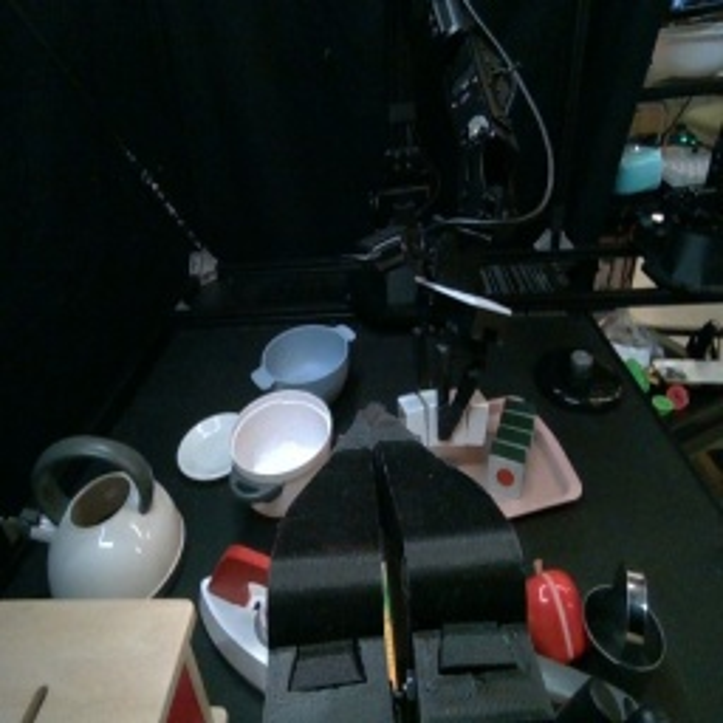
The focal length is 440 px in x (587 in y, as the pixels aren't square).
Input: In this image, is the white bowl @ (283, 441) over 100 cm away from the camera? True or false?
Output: false
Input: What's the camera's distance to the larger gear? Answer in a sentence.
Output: I don't see any larger gear in this image.
